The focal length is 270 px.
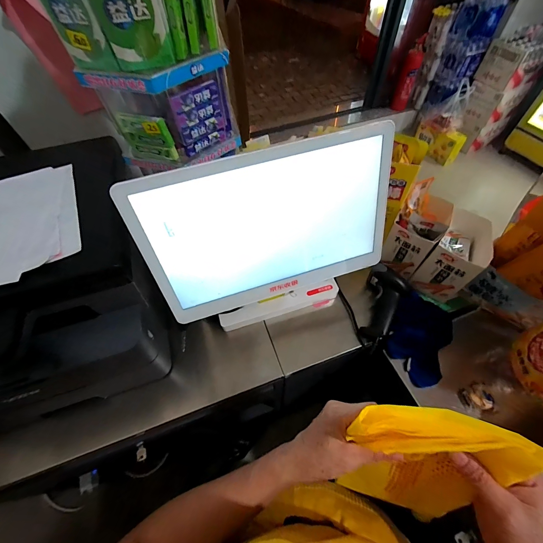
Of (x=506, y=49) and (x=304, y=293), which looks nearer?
(x=304, y=293)

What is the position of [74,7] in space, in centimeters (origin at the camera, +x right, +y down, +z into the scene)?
(-20.6, -27.6, 28.0)

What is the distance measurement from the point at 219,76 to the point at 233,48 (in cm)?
151.0

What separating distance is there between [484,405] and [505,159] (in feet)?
7.801

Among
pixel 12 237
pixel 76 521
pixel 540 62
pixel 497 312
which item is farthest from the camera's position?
pixel 540 62

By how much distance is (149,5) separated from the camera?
28.2 cm

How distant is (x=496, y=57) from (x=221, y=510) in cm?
283.5

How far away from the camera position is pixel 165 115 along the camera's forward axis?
383 millimetres

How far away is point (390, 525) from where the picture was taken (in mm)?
345

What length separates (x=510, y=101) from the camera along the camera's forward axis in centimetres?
190.5

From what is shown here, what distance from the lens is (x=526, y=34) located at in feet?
5.704

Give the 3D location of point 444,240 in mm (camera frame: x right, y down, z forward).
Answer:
(402, -71, 625)

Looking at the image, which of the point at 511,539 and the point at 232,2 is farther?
the point at 232,2

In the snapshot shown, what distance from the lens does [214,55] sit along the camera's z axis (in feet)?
1.137

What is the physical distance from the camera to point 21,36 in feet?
1.824

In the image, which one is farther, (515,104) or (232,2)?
(515,104)

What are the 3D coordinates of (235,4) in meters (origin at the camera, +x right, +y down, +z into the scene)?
(-0.181, -1.342, 1.350)

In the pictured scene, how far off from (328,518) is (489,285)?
1.561 feet

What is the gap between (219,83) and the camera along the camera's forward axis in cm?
38.2

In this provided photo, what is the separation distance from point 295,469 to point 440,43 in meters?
2.657

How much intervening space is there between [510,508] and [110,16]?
23.75 inches

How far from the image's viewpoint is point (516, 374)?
431 mm

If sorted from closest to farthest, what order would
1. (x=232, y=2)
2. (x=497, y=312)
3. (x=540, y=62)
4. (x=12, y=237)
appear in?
(x=12, y=237) → (x=497, y=312) → (x=232, y=2) → (x=540, y=62)
